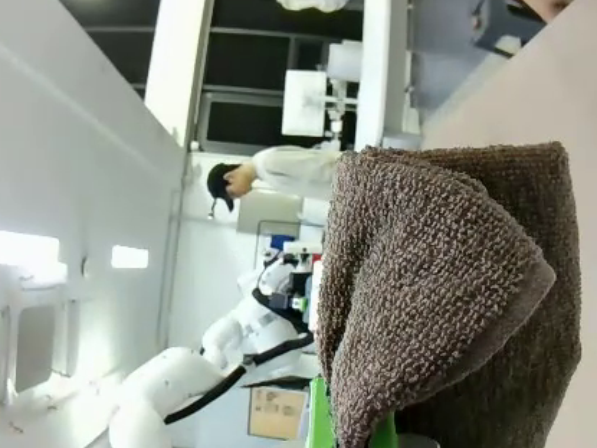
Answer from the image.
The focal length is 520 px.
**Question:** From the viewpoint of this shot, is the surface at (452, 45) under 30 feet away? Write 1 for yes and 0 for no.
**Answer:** 1

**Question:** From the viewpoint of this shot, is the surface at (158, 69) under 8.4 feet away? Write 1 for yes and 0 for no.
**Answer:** 0

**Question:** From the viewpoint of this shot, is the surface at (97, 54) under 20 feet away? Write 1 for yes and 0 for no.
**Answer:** 1

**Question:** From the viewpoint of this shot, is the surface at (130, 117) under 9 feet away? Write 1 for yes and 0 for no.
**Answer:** 0

